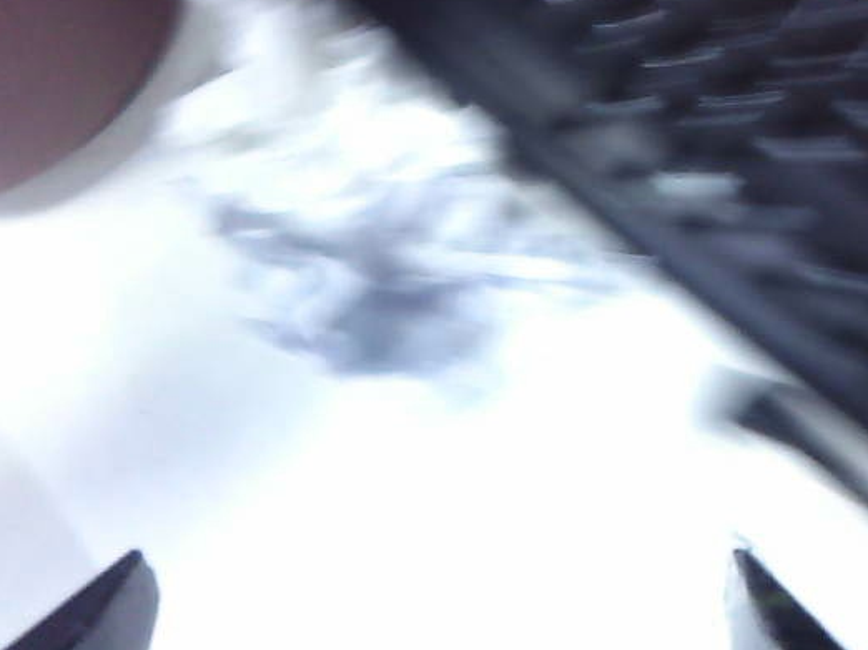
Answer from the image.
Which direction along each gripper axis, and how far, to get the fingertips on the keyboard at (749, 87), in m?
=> right by 0.068 m, up by 0.019 m and forward by 0.129 m
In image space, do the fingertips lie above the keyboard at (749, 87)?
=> no
